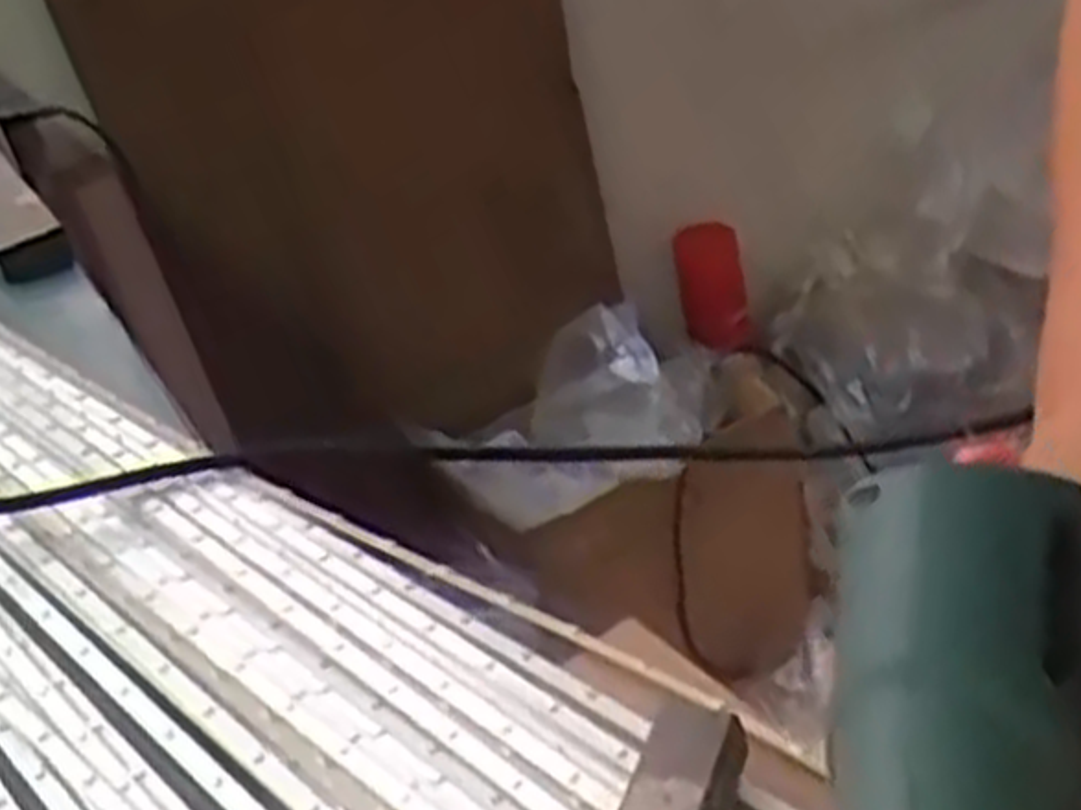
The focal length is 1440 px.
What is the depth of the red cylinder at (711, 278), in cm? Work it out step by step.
Edges: (701, 222), (722, 349)
Actual size ≈ 12.3 cm
Apparent size = √((722 − 701)² + (349 − 222)²) = 129 px
Depth = focal length × actual size / apparent size = 1440 × 12.3 / 129 = 137.3 cm
